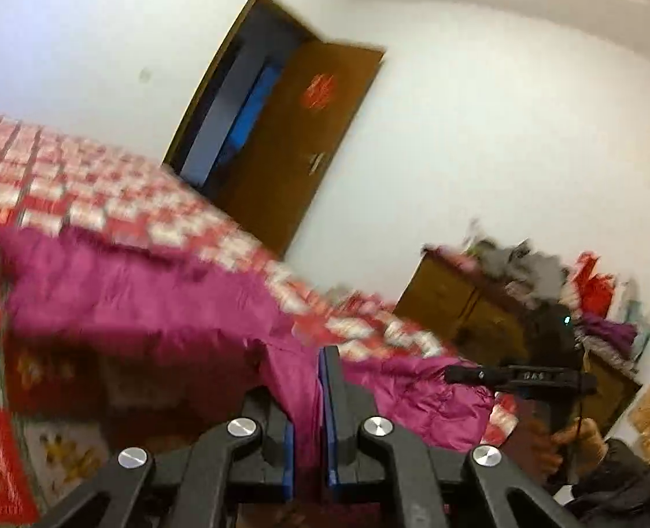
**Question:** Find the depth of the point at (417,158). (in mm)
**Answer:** 2153 millimetres

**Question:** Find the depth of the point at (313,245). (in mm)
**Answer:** 2556 millimetres

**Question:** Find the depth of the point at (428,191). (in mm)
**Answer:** 2084 millimetres

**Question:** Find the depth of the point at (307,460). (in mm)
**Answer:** 87 millimetres

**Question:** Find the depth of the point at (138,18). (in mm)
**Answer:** 1705 millimetres

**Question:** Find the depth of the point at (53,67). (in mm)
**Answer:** 1470 millimetres

